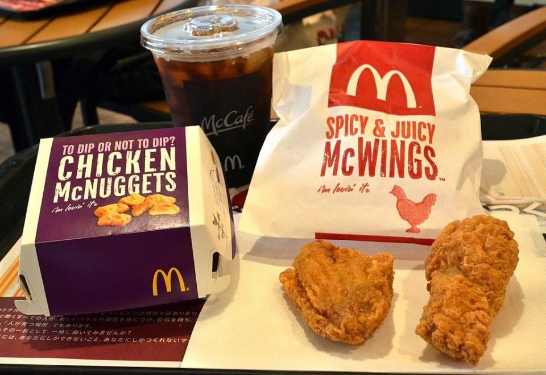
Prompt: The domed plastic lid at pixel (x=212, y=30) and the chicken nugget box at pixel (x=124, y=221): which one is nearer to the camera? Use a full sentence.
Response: In this photo, of the domed plastic lid at pixel (x=212, y=30) and the chicken nugget box at pixel (x=124, y=221), the one closer to the camera is the chicken nugget box.

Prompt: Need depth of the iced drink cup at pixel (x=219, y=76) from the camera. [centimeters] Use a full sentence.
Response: From where the picture was taken, the iced drink cup at pixel (x=219, y=76) is about 52.0 centimeters away.

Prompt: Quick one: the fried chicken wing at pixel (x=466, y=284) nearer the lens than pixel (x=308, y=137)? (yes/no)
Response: Yes.

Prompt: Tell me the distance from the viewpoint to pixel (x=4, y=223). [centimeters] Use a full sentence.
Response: The distance between the lens and pixel (x=4, y=223) is 53.0 centimeters.

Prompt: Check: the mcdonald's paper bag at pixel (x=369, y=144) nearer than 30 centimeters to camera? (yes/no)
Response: No.

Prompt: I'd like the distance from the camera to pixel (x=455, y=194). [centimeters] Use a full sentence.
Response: In this image, the depth of pixel (x=455, y=194) is roughly 49.4 centimeters.

